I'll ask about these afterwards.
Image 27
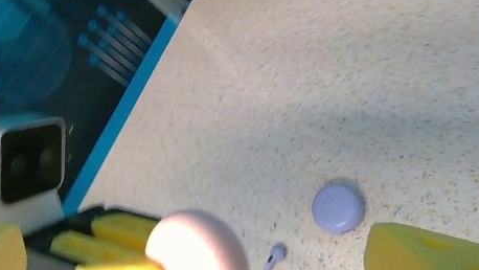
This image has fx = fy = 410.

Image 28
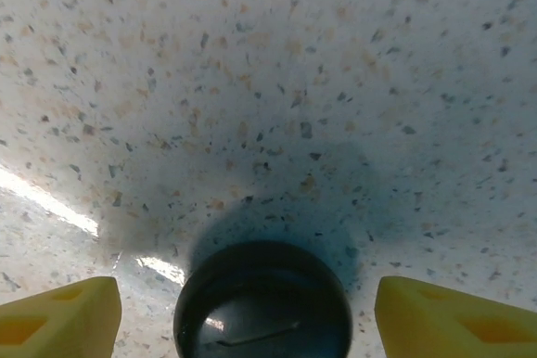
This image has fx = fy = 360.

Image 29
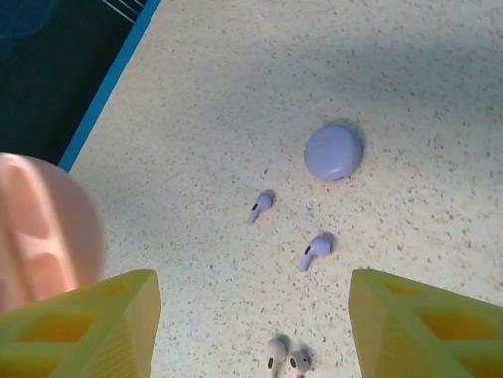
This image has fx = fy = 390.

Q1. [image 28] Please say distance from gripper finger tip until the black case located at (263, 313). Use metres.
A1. 0.006m

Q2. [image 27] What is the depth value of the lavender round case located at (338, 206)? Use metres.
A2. 0.391m

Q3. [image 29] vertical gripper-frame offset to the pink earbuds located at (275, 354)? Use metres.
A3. 0.201m down

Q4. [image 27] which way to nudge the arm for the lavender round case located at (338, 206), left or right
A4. right

